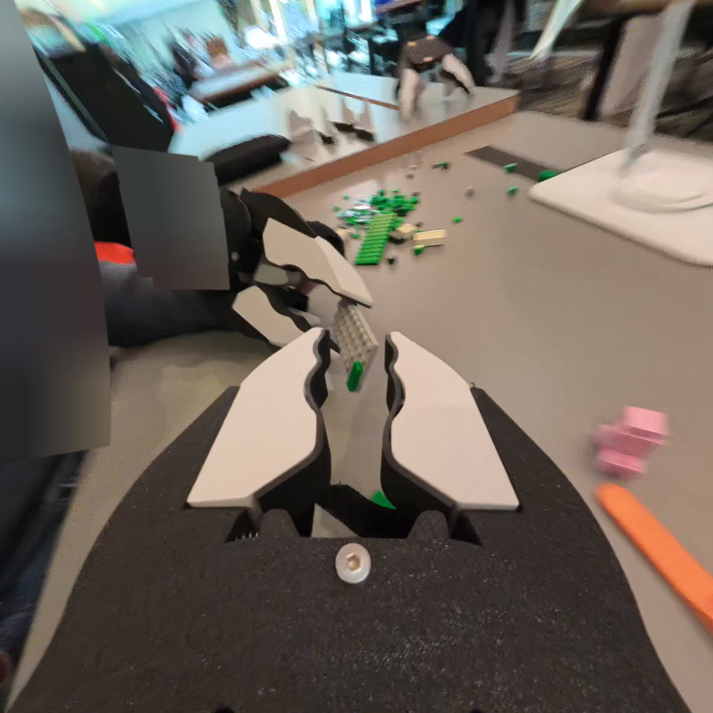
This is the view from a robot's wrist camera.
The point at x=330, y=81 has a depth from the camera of 1.221m.
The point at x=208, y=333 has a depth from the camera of 0.340m.
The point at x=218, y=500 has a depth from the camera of 0.062m.
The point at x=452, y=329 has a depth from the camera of 0.266m.
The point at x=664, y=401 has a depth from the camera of 0.192m.
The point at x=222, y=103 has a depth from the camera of 2.200m.
